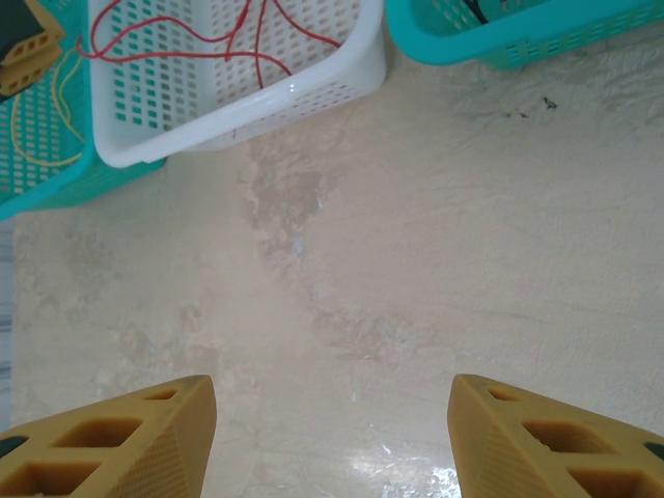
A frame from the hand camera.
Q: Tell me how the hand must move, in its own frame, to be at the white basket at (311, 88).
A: 0.013 meters to the left, 0.048 meters up and 0.185 meters forward
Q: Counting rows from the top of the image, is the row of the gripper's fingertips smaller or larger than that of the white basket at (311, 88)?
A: larger
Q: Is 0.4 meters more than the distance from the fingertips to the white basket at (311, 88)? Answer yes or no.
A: yes
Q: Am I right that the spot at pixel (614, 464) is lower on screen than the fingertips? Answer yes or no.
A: yes
